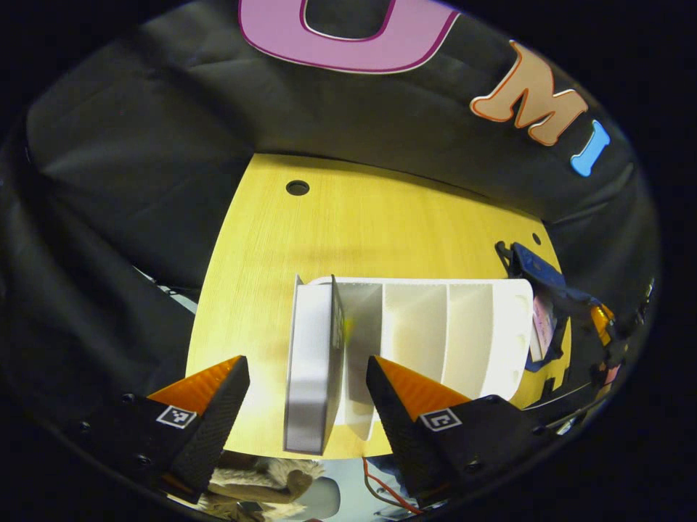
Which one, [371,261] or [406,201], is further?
[406,201]

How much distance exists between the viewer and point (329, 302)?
169 mm

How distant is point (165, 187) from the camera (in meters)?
0.385

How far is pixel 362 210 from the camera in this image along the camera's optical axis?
1.737ft

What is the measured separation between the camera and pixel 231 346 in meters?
0.334

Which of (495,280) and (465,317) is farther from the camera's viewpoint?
(465,317)

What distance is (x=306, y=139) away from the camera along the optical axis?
44.7 cm

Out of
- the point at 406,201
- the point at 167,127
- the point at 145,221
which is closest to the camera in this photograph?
the point at 167,127

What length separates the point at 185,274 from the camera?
590mm

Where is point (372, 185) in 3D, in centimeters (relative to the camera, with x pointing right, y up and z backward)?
(6.8, 22.1, -57.6)

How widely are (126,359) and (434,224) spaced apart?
974 mm

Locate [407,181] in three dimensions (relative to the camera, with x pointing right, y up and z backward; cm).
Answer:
(17.5, 25.4, -61.6)

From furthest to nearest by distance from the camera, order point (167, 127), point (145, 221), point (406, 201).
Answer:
point (406, 201)
point (145, 221)
point (167, 127)

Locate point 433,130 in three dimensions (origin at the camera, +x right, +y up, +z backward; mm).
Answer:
(183, 295, -377)

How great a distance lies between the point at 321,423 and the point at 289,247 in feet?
1.221

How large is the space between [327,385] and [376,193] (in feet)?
1.711

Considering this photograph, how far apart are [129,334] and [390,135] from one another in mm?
850

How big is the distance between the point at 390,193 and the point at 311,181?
203mm

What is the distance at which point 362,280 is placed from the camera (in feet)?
0.747

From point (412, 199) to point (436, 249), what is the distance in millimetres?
168

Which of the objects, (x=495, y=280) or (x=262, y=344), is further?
(x=262, y=344)

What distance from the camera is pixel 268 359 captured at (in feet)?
1.118

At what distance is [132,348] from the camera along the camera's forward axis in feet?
1.312
